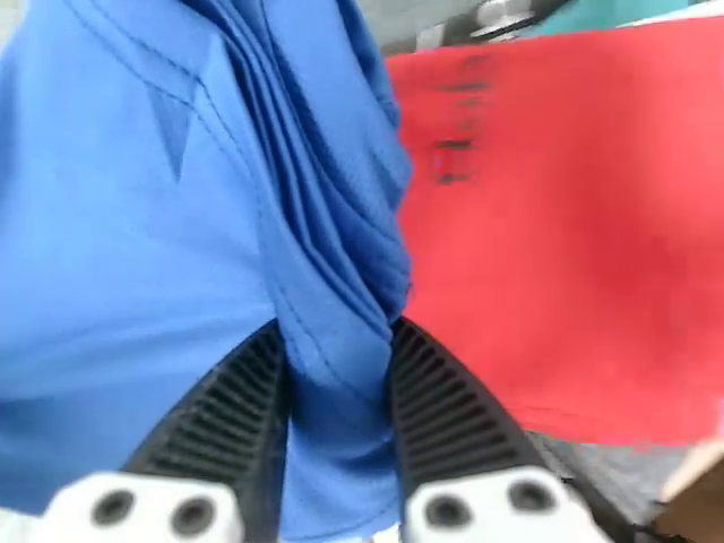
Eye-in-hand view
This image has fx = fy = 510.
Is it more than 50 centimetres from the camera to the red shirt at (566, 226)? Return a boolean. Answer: false
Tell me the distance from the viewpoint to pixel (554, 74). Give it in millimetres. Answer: That's 196 millimetres.
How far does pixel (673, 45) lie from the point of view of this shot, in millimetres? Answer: That's 187 millimetres.
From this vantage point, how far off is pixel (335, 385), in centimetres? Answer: Somewhere near 11.8 centimetres.
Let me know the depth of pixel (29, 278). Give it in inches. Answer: It's about 6.8 inches away.
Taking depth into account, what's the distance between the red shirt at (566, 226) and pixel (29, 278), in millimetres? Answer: Around 192 millimetres.
